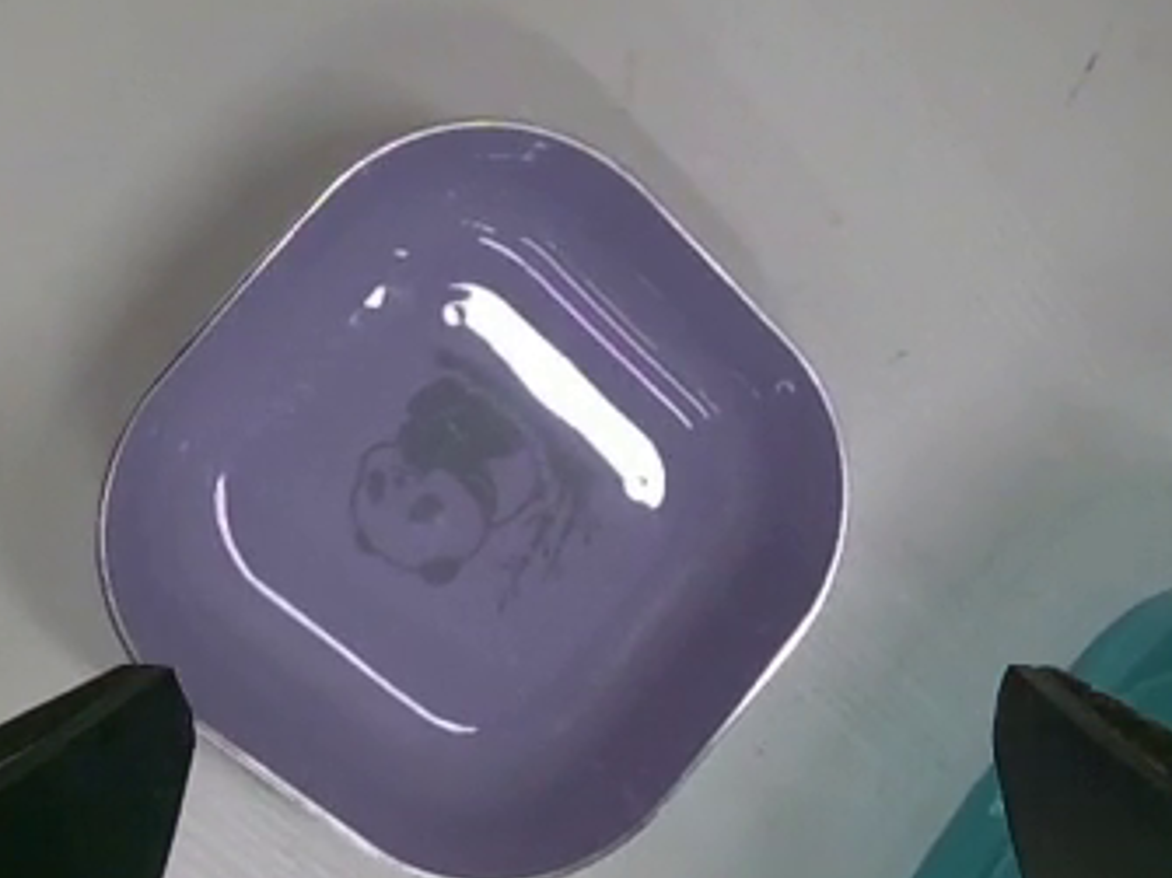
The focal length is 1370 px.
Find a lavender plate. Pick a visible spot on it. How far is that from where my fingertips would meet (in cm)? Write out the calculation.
Where the fingertips would meet: at (585, 693), depth ≈ 14.9 cm
Lavender plate: at (477, 505), depth ≈ 31.8 cm
Forward = object depth - fingertip depth = 31.8 - 14.9 = 16.9 cm
Right of the fingertips ≈ -3.2 cm
Down from the fingertips ≈ -2.5 cm
Total distance = √(forward² + right² + down²) = √(16.9² + (-3.2)² + (-2.5)²) = 17.4 cm
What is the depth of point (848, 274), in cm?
34.7
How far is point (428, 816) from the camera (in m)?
0.313
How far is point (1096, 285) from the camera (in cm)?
37.5
